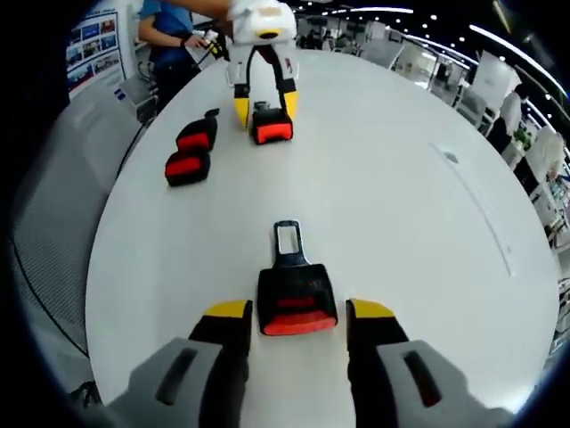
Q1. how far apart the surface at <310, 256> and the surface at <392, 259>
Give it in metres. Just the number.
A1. 0.077

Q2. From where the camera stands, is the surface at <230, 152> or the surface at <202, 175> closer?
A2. surface at <202, 175>

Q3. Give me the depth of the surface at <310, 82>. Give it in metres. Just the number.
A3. 0.418

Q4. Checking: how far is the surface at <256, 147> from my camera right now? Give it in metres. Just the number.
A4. 0.232

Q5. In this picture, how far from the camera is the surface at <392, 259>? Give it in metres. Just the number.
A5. 0.153

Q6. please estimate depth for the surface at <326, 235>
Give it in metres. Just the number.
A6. 0.164

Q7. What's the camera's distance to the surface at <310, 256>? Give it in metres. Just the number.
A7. 0.153

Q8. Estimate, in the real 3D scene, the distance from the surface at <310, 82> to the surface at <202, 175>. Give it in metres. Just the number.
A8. 0.427

